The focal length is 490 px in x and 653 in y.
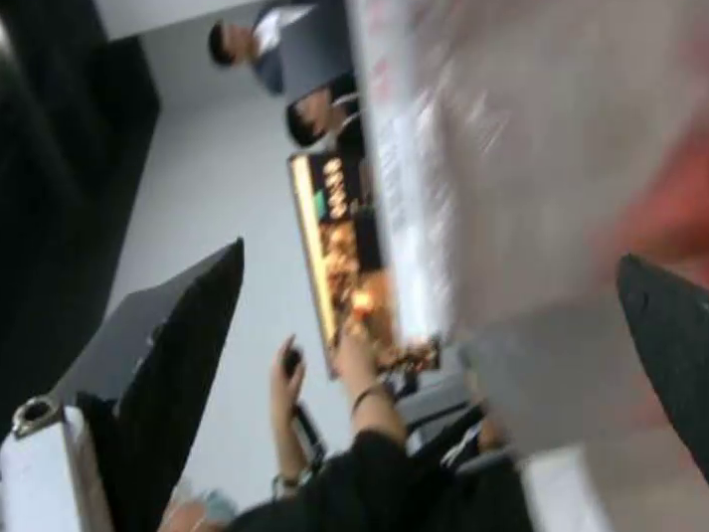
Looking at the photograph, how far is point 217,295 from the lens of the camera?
0.398 ft

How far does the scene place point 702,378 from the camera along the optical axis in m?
0.088

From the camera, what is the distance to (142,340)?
95mm

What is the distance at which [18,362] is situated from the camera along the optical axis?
301.4cm

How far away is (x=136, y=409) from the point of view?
8.8cm

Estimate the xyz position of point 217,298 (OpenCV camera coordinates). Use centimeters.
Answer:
(-3.3, 0.6, 12.1)

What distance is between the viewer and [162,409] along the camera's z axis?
0.097 metres

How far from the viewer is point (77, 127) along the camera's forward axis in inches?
148.89

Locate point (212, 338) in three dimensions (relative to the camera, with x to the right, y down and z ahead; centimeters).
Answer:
(-3.4, 1.3, 11.9)

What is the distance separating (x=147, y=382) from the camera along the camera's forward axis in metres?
0.092

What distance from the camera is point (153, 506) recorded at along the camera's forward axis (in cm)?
9.4
